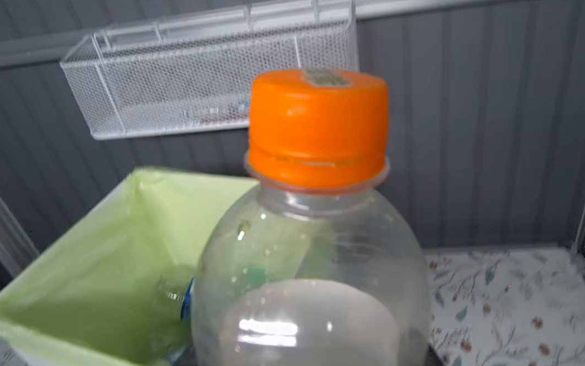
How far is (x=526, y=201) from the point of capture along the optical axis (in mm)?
654

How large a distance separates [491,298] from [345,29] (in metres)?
0.48

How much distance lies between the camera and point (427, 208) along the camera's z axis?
69.5 cm

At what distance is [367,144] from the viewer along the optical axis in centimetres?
7.0

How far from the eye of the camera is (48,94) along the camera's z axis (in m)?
0.67

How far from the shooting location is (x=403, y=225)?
8.6 centimetres

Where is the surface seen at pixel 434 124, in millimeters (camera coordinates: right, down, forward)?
(234, -91, 594)

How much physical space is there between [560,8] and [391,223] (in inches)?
22.17

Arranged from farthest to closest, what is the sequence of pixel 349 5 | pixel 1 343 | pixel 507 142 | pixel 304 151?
pixel 1 343 > pixel 507 142 > pixel 349 5 > pixel 304 151

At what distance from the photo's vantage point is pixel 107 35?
0.56 meters

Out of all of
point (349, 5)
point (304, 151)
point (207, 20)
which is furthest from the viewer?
point (207, 20)

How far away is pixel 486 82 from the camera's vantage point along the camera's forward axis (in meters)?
0.54

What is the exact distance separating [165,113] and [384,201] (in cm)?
49.0

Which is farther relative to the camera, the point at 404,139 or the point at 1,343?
the point at 1,343

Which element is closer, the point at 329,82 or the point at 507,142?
the point at 329,82

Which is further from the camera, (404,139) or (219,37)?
(404,139)

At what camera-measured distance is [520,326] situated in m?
0.58

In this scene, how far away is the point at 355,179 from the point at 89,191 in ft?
2.78

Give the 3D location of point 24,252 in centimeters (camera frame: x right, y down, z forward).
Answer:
(-62.1, 14.6, 92.6)

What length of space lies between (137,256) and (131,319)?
2.97 inches

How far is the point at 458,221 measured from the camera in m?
0.70

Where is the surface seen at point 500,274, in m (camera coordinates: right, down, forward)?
(0.361, 0.146, 0.648)
